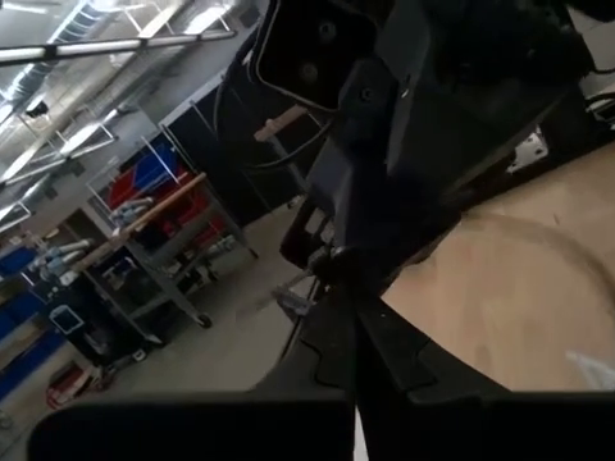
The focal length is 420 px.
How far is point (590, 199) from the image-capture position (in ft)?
1.28

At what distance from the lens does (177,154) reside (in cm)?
472.5

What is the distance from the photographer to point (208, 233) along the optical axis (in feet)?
13.78

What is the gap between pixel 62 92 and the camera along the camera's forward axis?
4685 mm

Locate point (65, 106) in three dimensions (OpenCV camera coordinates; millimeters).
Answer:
(-2713, -1390, 4730)

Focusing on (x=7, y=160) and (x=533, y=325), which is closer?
(x=533, y=325)

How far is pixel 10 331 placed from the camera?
3633 mm

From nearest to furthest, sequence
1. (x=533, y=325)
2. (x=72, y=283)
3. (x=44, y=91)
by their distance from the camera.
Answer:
1. (x=533, y=325)
2. (x=72, y=283)
3. (x=44, y=91)

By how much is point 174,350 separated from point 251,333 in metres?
0.95

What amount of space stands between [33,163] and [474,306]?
5699mm

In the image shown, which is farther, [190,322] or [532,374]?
[190,322]

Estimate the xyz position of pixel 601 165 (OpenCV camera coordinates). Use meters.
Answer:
(0.311, -0.068, 0.426)

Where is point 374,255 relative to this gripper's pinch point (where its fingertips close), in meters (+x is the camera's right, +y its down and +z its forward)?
(0.005, -0.013, 0.008)

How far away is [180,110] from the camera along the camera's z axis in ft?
15.84

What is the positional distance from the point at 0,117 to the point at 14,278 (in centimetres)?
166.6

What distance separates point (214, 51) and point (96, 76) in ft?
4.50

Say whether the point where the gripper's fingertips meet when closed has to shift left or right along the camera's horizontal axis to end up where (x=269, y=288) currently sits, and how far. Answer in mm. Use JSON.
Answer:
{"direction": "left", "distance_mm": 292}

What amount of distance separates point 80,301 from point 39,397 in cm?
93.5

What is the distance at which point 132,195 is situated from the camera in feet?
15.44

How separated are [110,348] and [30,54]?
7.969 ft

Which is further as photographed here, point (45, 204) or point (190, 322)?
point (45, 204)

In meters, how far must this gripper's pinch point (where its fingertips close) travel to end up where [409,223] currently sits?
0.03

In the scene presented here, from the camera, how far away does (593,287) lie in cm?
30.0

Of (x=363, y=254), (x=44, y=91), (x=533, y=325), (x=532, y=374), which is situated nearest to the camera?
(x=363, y=254)

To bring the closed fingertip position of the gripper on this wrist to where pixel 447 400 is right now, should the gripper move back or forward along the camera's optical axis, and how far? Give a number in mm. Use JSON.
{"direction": "back", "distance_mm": 56}

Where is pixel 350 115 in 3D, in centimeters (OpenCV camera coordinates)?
(1.8, -4.7, 17.0)

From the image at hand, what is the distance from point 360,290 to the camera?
10.4cm
